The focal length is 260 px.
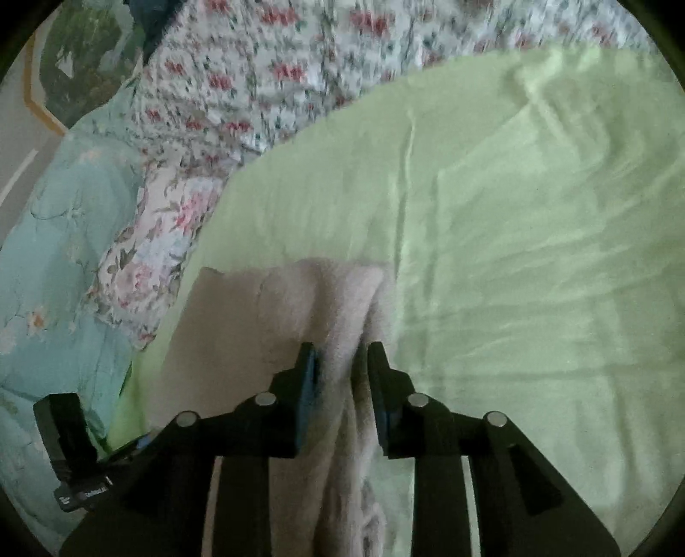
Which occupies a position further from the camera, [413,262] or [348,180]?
[348,180]

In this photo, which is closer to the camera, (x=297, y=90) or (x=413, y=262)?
(x=413, y=262)

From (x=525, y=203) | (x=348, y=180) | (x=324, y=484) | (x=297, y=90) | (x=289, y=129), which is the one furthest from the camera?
(x=289, y=129)

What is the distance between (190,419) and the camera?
0.212ft

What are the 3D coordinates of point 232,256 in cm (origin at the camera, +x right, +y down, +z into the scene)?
(-15.1, -3.8, 35.1)

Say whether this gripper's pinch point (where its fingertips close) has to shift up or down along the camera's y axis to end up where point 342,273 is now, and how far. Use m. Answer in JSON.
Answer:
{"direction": "up", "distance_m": 0.042}

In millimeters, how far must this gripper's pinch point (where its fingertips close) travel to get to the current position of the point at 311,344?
17

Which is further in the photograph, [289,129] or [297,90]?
[289,129]

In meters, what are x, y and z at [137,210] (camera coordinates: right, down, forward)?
(-0.467, -0.167, 0.461)

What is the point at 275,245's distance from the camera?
0.293m

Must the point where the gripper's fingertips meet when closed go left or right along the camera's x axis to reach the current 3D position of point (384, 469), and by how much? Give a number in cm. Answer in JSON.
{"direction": "right", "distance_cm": 2.3}

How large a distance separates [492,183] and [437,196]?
45mm

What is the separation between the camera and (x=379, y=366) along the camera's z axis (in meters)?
0.101

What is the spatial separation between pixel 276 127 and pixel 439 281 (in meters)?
0.397

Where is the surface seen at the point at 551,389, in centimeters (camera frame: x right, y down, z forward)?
(10.7, 5.4, 9.2)

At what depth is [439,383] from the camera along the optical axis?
0.126 metres

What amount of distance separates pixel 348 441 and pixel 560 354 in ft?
0.387

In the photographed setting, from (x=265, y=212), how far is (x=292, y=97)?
19.8 centimetres

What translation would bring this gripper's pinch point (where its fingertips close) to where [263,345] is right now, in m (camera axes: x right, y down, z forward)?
(-0.049, 0.003, 0.029)

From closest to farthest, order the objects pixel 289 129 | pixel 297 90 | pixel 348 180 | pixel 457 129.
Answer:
pixel 457 129
pixel 348 180
pixel 297 90
pixel 289 129

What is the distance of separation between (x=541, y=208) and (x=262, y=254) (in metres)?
0.284

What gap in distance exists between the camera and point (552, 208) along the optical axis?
0.126m

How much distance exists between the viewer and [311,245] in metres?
0.252

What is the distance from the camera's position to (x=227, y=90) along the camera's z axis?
306mm

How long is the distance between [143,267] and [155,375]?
0.222 meters

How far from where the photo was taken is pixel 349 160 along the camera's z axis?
260 mm

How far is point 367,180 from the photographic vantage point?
23.5cm
